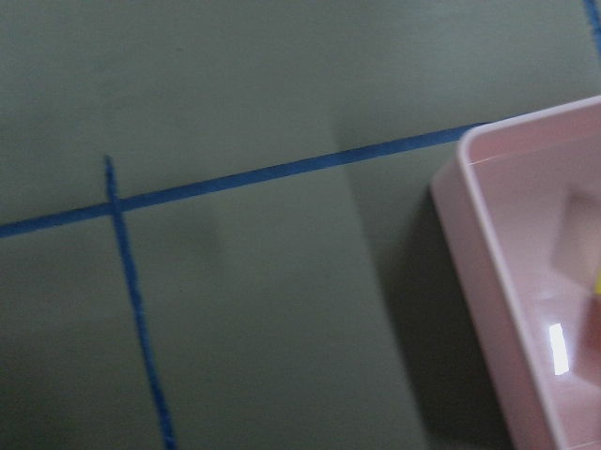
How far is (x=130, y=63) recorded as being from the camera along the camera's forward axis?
0.346 metres

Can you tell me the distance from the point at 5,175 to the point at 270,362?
0.257 m

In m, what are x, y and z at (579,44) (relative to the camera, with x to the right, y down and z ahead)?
(0.217, -0.143, 0.337)

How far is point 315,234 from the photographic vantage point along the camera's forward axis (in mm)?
336

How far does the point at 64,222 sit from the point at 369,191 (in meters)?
0.240

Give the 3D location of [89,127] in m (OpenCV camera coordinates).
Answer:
(-0.167, -0.079, 0.346)

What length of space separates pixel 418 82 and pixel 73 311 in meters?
0.323

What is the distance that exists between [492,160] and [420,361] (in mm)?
163

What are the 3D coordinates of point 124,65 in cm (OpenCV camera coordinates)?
(-14.0, -12.9, 34.6)

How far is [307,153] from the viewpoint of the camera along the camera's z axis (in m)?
0.339

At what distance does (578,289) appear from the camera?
0.329m

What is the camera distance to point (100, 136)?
0.345 meters

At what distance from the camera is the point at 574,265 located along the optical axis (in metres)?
0.330

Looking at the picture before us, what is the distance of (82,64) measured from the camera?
0.348m

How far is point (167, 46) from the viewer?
346 mm

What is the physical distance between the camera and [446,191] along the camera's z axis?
1.027ft

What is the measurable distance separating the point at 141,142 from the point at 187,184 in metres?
0.049

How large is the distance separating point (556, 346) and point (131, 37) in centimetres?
40.7

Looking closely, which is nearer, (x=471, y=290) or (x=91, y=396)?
(x=471, y=290)
